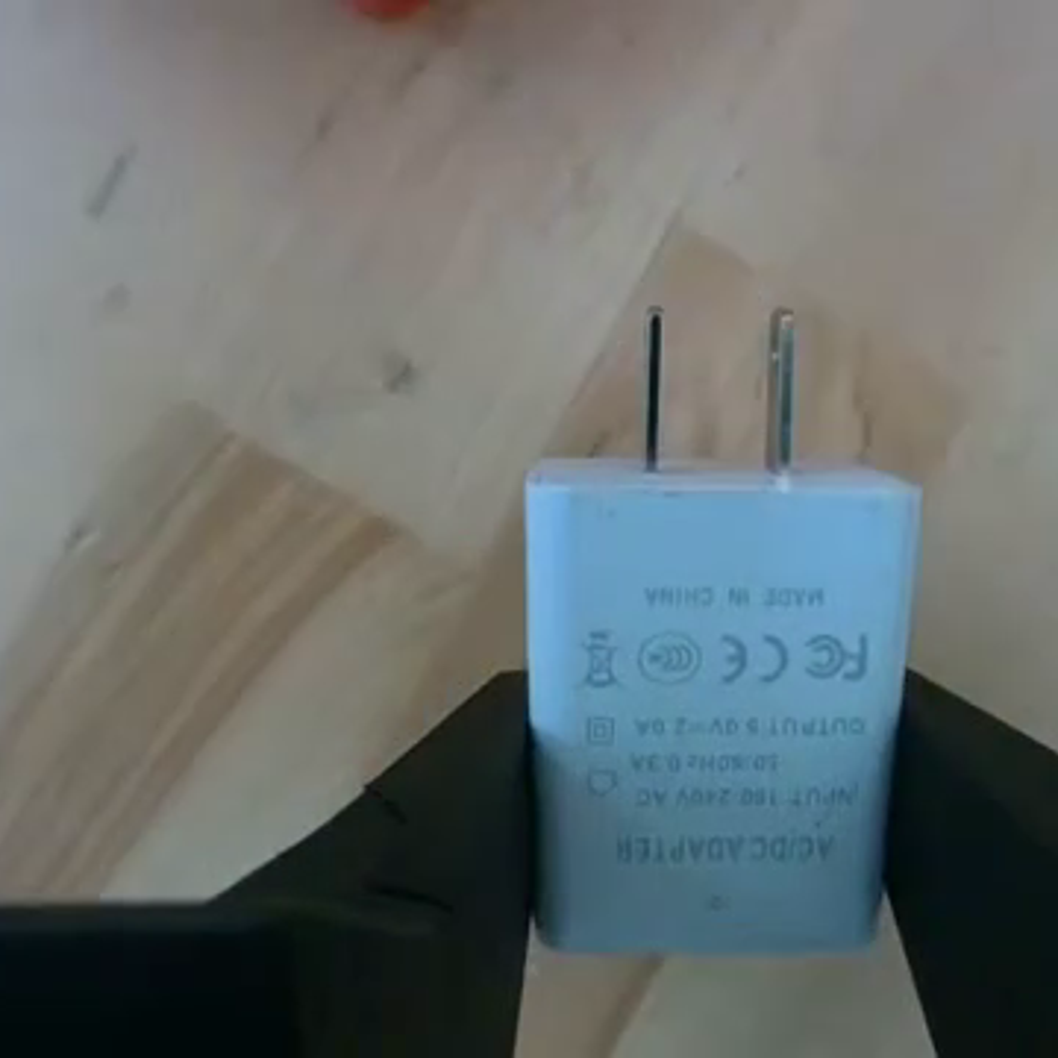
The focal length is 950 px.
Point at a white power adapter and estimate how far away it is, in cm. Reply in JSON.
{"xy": [718, 574], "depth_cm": 8.3}
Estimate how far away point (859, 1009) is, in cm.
12.0
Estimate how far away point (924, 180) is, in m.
0.12
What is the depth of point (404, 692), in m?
0.11
